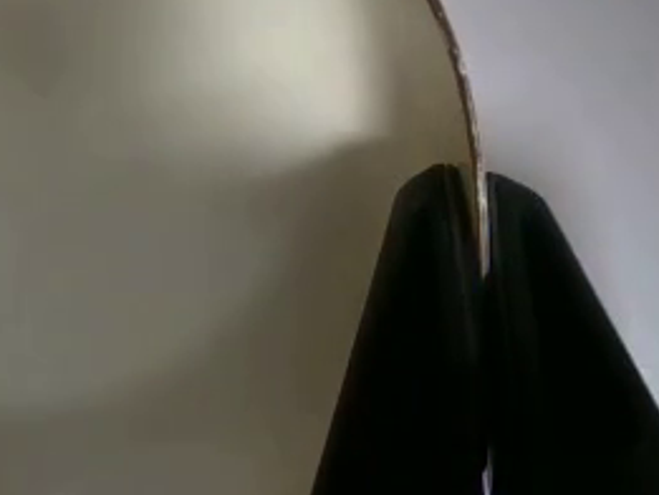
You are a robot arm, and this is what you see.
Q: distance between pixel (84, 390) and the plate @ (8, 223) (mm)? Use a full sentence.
The actual distance between pixel (84, 390) and the plate @ (8, 223) is close to 34 millimeters.
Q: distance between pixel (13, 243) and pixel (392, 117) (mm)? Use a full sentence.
The actual distance between pixel (13, 243) and pixel (392, 117) is close to 76 millimeters.
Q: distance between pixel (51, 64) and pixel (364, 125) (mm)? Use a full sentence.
The actual distance between pixel (51, 64) and pixel (364, 125) is close to 61 millimeters.
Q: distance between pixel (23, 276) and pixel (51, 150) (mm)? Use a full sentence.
The actual distance between pixel (23, 276) and pixel (51, 150) is close to 24 millimeters.
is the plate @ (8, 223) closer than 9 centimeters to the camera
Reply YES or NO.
NO
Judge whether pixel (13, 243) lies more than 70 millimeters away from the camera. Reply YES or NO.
YES
